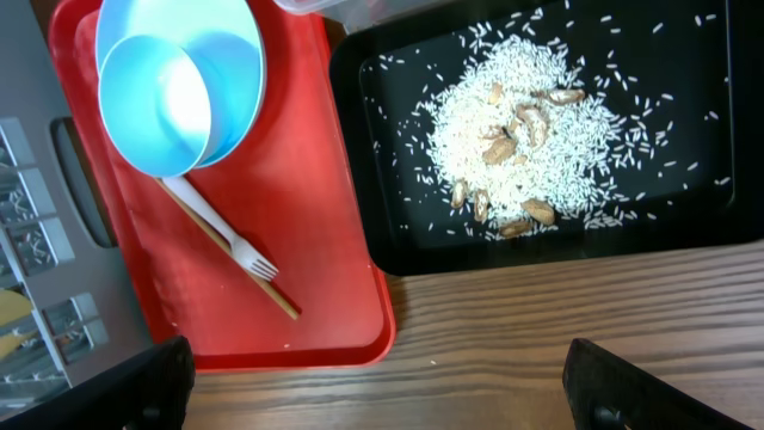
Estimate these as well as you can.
Q1. Going 340 mm along the direction the fingers point: short of the black tray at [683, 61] still? Return a boolean.
A1. false

Q2. Shift needed to aim at the black tray, excluding any forward motion in mm?
A2. 200 mm right / 58 mm up

Q3. Can you tell how far the white plastic fork is from the camera in mm?
A3. ~385 mm

